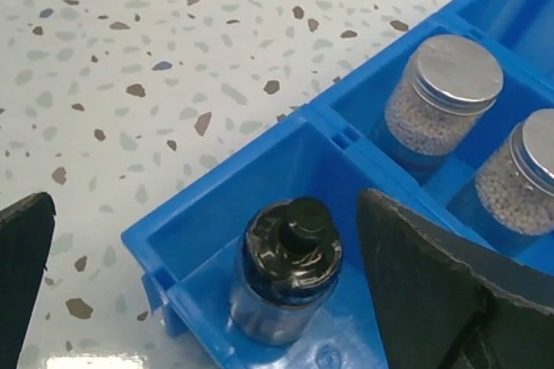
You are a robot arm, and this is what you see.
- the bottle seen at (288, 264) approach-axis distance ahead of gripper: 4.4 cm
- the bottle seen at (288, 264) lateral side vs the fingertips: Right
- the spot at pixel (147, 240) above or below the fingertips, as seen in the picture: Below
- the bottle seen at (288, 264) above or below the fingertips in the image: Below
